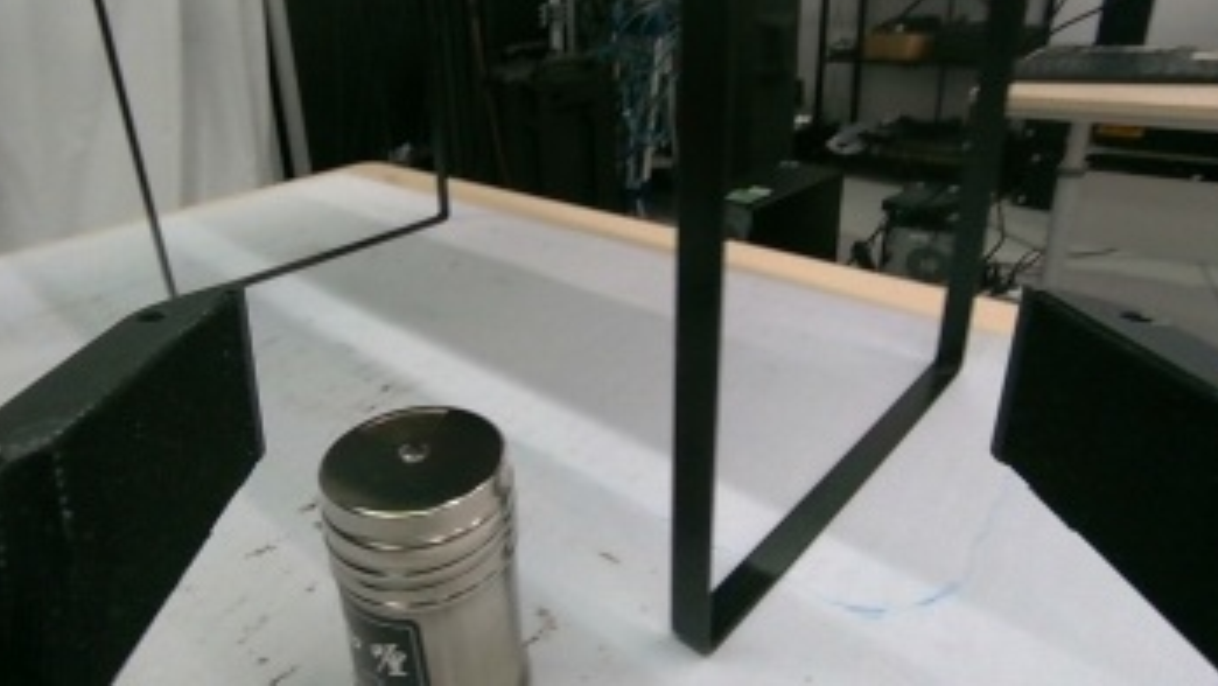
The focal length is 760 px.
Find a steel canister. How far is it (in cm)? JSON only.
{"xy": [414, 470], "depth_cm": 15.7}
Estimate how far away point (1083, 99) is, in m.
1.073
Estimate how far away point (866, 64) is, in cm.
315.8
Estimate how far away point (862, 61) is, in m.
2.936
